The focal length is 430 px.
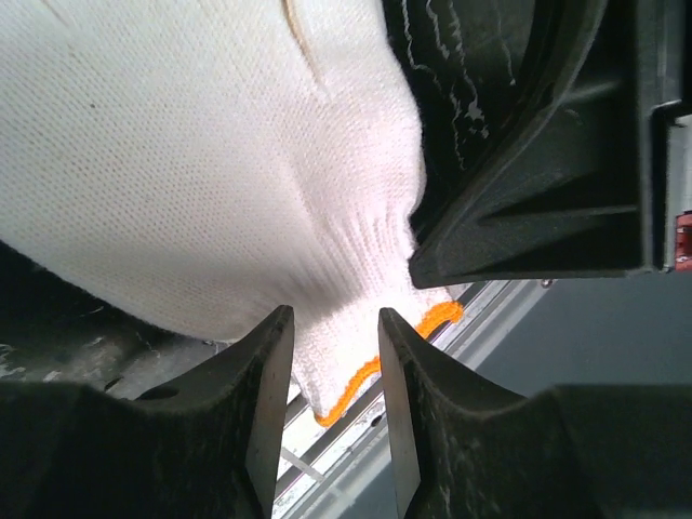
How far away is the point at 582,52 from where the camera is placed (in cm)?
11.5

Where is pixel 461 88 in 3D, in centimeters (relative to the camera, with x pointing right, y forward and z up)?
(5.7, 19.3, 8.0)

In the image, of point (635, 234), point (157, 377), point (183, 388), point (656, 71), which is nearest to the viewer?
point (183, 388)

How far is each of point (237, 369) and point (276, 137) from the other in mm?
86

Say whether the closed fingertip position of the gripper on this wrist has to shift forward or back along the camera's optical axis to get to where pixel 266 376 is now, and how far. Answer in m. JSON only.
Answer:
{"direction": "back", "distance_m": 0.053}

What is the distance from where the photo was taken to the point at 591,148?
0.134 m

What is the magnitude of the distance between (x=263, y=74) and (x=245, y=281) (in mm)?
70

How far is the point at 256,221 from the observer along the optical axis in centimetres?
14.5

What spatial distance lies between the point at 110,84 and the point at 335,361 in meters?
0.121

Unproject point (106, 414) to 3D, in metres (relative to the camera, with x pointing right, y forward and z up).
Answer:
(-0.021, 0.038, -0.014)

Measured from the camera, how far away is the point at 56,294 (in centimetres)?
13.4

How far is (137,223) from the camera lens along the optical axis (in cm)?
12.8

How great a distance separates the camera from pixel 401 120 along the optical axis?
157 millimetres

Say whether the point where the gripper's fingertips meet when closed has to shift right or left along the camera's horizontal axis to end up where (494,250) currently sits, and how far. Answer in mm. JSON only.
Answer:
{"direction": "right", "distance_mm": 59}

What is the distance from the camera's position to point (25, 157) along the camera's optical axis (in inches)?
4.44

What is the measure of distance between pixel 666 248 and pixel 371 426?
155 mm

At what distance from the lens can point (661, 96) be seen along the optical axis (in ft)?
0.375

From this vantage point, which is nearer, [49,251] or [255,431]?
[255,431]

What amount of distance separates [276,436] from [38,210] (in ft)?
0.296

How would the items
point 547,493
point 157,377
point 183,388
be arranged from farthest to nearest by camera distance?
point 157,377
point 183,388
point 547,493

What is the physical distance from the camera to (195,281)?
0.141 metres

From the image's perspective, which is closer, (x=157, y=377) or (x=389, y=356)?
(x=389, y=356)

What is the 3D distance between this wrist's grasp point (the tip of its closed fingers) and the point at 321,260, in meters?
0.023

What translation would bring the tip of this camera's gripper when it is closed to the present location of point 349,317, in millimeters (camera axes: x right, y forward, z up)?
(6, 20, -3)

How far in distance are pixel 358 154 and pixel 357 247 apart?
0.034 m

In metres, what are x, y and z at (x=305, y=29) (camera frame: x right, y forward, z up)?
(-0.011, 0.139, 0.077)

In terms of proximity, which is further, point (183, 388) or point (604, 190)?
point (604, 190)
